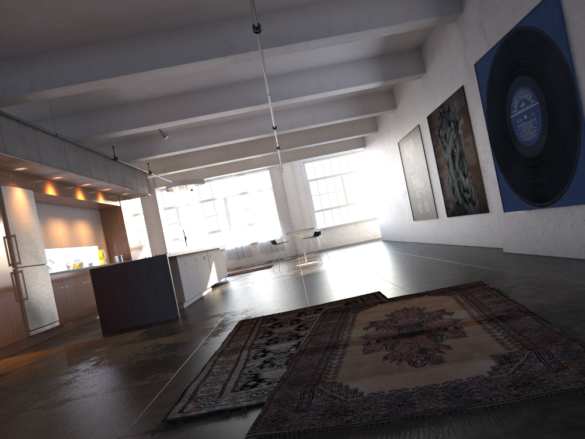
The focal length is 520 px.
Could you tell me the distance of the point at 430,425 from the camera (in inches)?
80.4

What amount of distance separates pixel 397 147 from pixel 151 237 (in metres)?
9.53

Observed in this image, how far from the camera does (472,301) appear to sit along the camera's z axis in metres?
4.21

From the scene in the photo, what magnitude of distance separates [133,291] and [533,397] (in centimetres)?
654

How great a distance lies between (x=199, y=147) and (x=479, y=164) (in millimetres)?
7239

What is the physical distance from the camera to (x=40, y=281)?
8348mm

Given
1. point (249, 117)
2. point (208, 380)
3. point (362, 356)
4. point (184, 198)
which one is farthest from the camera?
point (184, 198)

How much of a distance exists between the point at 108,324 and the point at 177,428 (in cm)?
546

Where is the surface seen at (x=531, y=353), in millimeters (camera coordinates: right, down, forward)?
(1201, 673, 2531)

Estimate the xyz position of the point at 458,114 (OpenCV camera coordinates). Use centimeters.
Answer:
(285, -180, 882)

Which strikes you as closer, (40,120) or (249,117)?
(40,120)

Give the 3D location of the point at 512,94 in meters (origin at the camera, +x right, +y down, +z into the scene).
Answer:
(2.68, -1.52, 6.21)

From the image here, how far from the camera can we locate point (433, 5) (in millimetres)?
7261

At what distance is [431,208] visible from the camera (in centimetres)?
1158

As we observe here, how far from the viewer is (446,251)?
30.9 feet

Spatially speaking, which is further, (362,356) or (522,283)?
(522,283)

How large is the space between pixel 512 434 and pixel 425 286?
3.94 metres

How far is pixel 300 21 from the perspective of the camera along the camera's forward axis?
726cm

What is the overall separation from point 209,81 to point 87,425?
7658mm

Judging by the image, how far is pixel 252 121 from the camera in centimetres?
1306

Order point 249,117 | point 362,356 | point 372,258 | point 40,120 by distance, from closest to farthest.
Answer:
1. point 362,356
2. point 40,120
3. point 372,258
4. point 249,117

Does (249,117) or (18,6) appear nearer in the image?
(18,6)

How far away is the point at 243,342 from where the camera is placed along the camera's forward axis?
456cm
